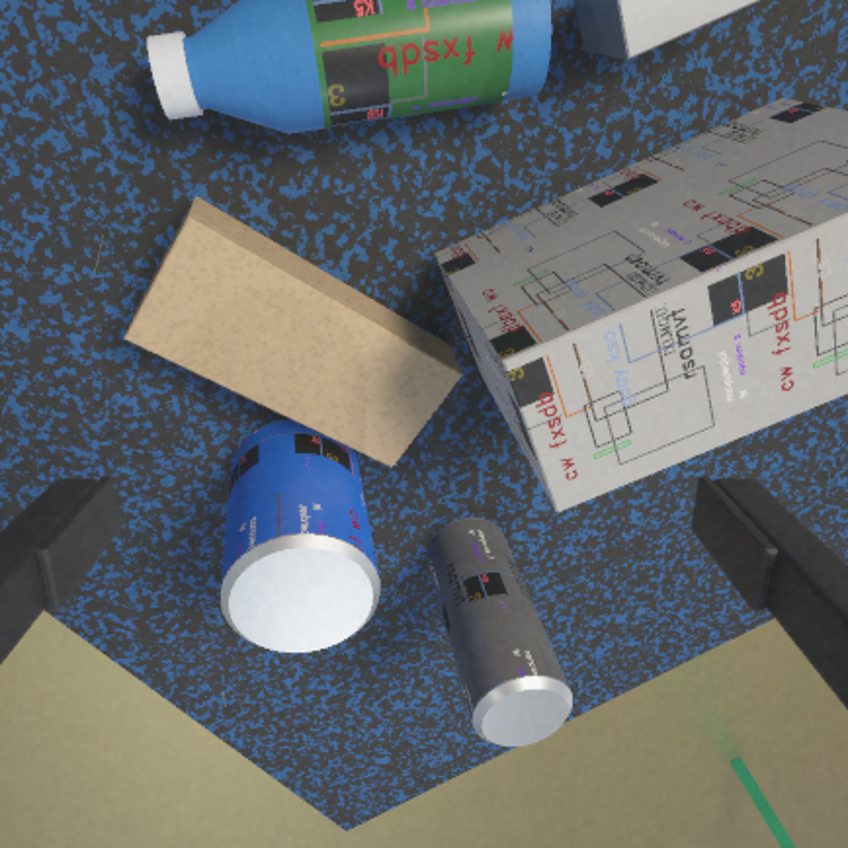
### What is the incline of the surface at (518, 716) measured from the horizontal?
0 deg.

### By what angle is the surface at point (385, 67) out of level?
12 deg.

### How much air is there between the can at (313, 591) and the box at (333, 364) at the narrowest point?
0.01m.

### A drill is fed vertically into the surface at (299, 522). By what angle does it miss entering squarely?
90 deg.

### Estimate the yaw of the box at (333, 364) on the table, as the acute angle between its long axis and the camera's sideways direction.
35 deg.

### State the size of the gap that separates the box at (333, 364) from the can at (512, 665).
0.08m.

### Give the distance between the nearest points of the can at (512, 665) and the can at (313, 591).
0.07m.

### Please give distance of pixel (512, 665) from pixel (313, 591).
0.11m.

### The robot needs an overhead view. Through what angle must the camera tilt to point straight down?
33 deg.

